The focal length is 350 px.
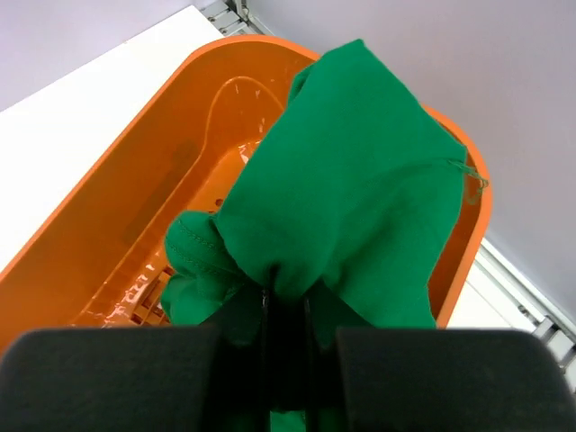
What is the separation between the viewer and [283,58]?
312mm

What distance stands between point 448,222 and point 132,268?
327 millimetres

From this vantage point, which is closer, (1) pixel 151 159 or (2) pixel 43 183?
(1) pixel 151 159

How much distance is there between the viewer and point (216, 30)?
522mm

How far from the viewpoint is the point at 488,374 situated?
0.031 metres

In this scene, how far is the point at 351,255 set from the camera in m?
0.125

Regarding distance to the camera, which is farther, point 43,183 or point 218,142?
point 43,183

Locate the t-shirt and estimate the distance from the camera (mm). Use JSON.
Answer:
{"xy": [351, 162], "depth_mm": 122}

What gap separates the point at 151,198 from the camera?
1.153ft

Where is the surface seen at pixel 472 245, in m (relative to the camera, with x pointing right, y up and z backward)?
(0.128, -0.018, -0.248)

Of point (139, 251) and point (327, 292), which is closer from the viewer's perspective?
point (327, 292)

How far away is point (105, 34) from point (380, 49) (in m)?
0.372

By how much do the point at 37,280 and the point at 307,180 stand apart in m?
0.255

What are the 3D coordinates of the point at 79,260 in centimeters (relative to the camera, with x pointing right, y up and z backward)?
(-18.0, -3.5, -29.7)

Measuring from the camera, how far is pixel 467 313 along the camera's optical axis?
0.397 metres

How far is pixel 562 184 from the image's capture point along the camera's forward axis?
1.069 feet

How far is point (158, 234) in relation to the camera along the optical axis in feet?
1.252

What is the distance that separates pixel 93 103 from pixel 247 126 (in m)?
0.237
